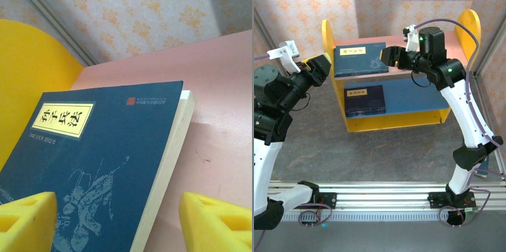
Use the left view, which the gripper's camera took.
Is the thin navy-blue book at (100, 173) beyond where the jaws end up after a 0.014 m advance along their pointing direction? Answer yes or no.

Yes

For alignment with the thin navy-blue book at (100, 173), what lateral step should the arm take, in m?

0.011 m to the left

